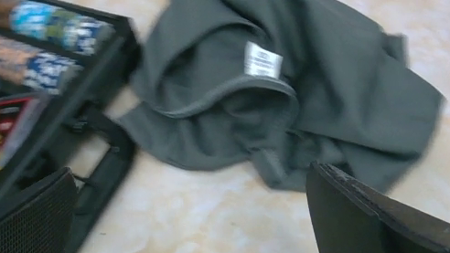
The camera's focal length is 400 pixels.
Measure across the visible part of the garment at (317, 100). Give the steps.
Real span ≈ 25.6 cm
Opposite edges: (147, 39), (429, 141)
Span in pixels = √((429 - 147)² + (141 - 39)²) = 300 px
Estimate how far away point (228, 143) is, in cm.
33.0
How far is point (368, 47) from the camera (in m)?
0.32
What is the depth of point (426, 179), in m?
0.30
